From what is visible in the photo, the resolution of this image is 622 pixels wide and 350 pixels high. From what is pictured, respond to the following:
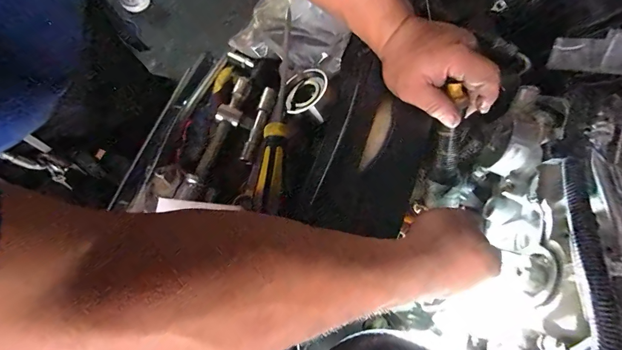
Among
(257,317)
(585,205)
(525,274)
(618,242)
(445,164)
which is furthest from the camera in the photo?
(445,164)

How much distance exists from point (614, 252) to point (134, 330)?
339mm

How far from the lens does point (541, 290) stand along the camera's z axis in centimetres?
32.7

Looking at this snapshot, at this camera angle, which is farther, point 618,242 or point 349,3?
point 349,3

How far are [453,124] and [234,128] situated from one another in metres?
0.236

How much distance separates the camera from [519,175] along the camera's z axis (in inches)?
15.95

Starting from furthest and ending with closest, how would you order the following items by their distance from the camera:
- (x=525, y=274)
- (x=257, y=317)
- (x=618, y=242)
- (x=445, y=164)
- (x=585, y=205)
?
(x=445, y=164) > (x=525, y=274) > (x=585, y=205) > (x=618, y=242) > (x=257, y=317)

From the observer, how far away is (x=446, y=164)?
0.390 meters

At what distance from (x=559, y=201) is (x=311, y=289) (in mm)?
296

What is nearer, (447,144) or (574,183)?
(574,183)

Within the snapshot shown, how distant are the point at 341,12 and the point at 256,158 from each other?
176 mm

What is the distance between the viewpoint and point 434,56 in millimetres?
317

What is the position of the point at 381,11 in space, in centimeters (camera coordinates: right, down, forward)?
(7.0, -16.1, 32.6)

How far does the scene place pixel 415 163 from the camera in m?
0.402

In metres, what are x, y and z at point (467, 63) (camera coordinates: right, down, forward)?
(0.145, -0.103, 0.307)

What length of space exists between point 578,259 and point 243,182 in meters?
0.314

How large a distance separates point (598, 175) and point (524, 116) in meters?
0.129

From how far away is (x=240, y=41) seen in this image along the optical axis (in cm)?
39.1

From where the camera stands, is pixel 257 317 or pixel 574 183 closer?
pixel 257 317

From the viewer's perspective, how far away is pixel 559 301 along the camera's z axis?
306 mm

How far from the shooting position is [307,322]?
0.699 ft

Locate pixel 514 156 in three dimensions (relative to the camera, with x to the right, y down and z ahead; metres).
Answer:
(0.247, -0.022, 0.403)

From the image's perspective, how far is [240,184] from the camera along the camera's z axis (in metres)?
0.360
